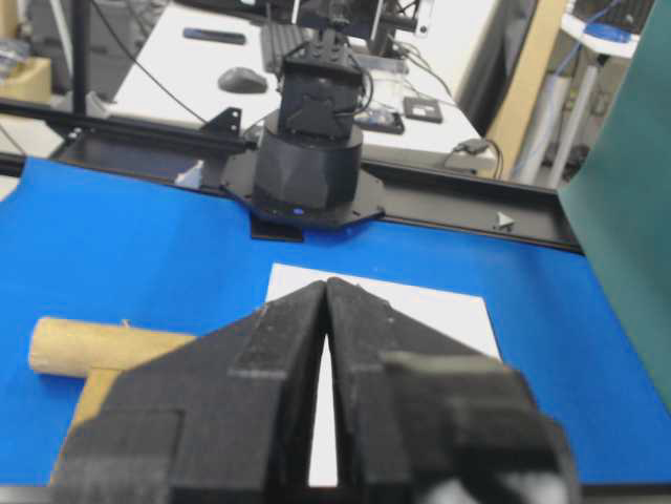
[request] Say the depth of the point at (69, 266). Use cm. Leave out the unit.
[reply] 62.0
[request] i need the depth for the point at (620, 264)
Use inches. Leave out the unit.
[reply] 28.1
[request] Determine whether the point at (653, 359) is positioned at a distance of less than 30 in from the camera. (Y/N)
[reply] Y.
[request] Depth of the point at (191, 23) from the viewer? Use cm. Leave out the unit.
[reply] 146.3
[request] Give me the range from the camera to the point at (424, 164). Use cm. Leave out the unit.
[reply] 107.0
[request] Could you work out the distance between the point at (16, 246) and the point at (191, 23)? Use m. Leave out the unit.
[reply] 0.967
